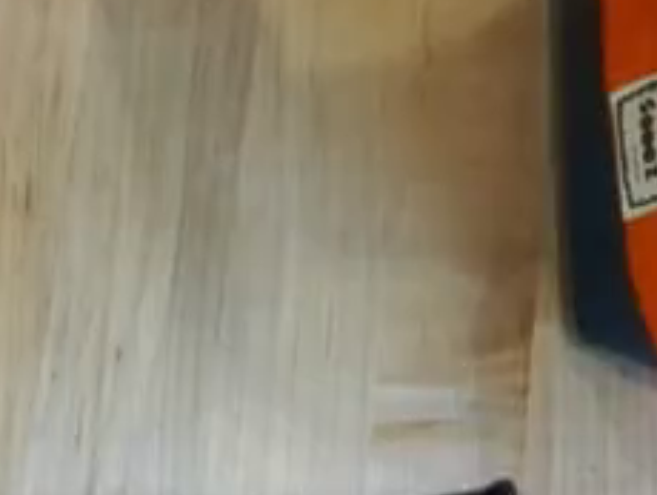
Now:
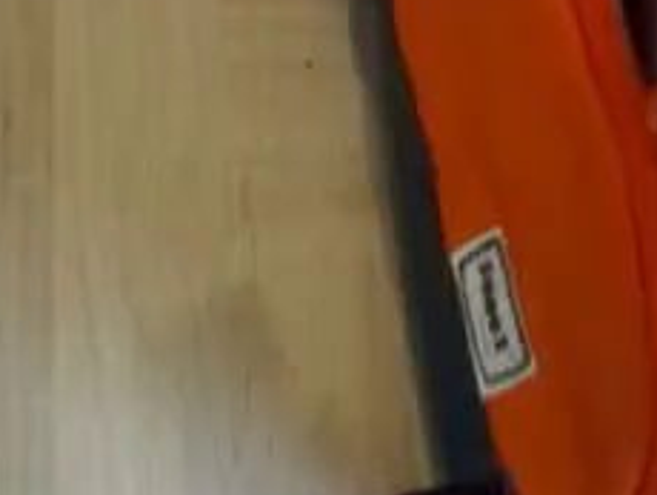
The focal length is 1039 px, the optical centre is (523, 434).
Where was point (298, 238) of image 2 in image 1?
[467, 62]
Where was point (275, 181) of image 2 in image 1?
[455, 8]
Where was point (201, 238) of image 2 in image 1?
[384, 46]
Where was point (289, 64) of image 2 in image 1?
out of view
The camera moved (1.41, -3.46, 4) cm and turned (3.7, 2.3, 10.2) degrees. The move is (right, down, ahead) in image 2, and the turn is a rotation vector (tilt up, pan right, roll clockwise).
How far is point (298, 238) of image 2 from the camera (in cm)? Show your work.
In image 1: (467, 62)
Lens distortion: small
Without the rotation = (467, 62) rotated by (-3.7, -2.3, -10.2) degrees = (369, 153)
Shift in y = 153 - 238 = -85 px
Pixels from centre = 153 - 434 = -281 px
Depth = (focal length · move down - pixels from centre · move ahead) / shift = (1039 · (-3.46) - (-281) · 4) / (-85) = (-3594.94 - (-1124)) / (-85) = -2470.94 / (-85) = 29.1 cm
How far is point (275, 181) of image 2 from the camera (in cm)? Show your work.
In image 1: (455, 8)
Lens distortion: small
Without the rotation = (455, 8) rotated by (-3.7, -2.3, -10.2) degrees = (348, 104)
Shift in y = 104 - 181 = -77 px
Pixels from centre = 104 - 434 = -330 px
Depth = (focal length · move down - pixels from centre · move ahead) / shift = (1039 · (-3.46) - (-330) · 4) / (-77) = (-3594.94 - (-1320)) / (-77) = -2274.94 / (-77) = 29.5 cm
